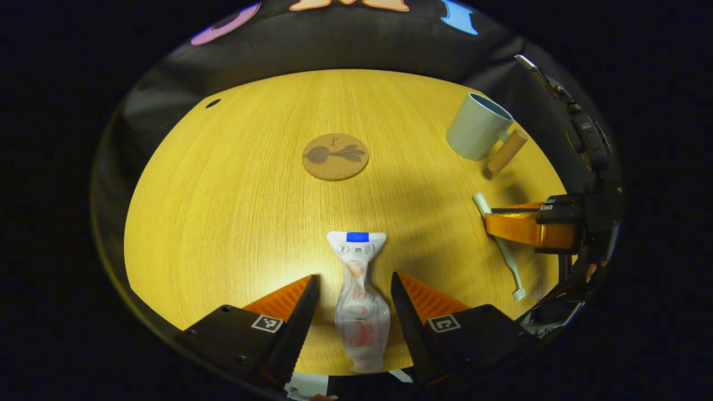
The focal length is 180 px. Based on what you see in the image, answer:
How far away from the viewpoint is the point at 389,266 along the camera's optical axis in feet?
0.512

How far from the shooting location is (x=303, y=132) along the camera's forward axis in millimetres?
239

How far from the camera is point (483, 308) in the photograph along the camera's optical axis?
0.210ft

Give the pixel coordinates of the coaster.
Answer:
[335,156]

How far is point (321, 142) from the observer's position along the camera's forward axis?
224 millimetres

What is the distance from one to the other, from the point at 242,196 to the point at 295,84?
0.376 meters

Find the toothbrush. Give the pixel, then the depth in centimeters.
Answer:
(502, 244), 16.1 centimeters

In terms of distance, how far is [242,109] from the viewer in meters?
0.280

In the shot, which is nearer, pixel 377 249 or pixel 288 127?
pixel 377 249

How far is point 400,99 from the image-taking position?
1.014 ft

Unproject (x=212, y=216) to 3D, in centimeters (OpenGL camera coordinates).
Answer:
(-17.7, -2.0, -16.7)

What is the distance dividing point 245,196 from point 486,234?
298 mm

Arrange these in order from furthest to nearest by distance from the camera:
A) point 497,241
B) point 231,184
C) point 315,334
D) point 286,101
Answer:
point 286,101
point 231,184
point 497,241
point 315,334

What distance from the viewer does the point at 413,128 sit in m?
0.254

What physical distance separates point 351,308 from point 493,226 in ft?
0.592

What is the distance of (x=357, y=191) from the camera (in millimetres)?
193

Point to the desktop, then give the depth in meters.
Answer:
(239,189), 0.187 meters

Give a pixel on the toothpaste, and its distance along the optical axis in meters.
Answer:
(359, 301), 0.121 meters

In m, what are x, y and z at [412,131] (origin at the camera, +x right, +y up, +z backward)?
(0.088, 0.126, -0.249)

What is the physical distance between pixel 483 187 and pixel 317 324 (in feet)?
0.915

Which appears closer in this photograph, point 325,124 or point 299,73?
point 325,124
